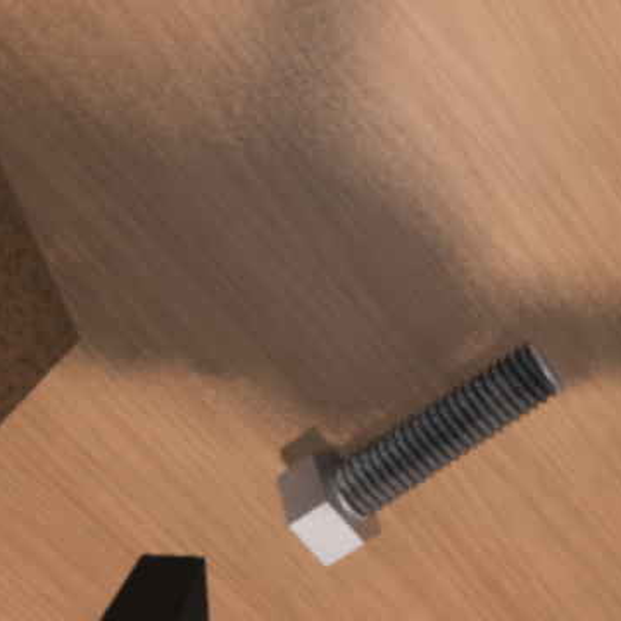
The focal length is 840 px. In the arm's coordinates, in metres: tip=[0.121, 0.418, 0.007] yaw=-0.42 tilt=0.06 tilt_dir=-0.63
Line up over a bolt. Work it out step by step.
Bolt: at (407, 456)
Going straight down, the gripper lands at: (410, 383)
Offset right in the picture ≈ -0.001 m
Offset up in the picture ≈ -0.010 m
Picture right, in the arm's axes = (cos(yaw), sin(yaw)) = (cos(-0.42), sin(-0.42)) = (0.913, -0.408)
Picture up, in the arm's axes = (-sin(yaw), cos(yaw)) = (0.408, 0.913)
Move = offset right × picture right + offset up × picture up = -0.001 × (0.913, -0.408) + (-0.010) × (0.408, 0.913) = (-0.005, -0.009) m
Goal = tip + move = (0.121, 0.418) + (-0.005, -0.009) = (0.116, 0.409) m
Distance to move = √((-0.005)² + (-0.009)²) = 0.010 m
Lined up to begin with (within 0.02 m)? 0.010 < 0.02, so yes
